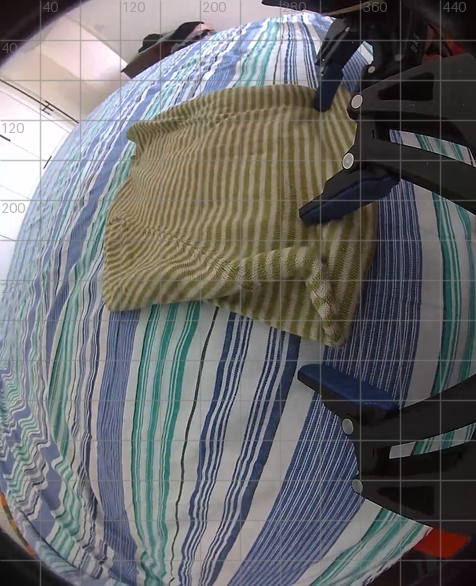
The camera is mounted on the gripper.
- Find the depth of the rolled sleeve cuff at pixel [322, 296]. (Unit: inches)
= 3.7
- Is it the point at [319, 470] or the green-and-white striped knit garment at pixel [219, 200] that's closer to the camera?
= point at [319, 470]
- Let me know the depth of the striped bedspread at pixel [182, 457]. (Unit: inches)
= 5.2
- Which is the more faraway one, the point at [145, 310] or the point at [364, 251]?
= point at [145, 310]
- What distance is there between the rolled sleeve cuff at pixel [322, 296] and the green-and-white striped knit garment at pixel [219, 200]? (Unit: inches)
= 3.7
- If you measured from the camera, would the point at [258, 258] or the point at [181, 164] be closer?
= point at [258, 258]
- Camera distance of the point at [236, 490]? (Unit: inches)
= 4.3
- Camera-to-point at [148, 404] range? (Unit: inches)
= 6.2
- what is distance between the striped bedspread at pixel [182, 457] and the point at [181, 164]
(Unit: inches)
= 9.4
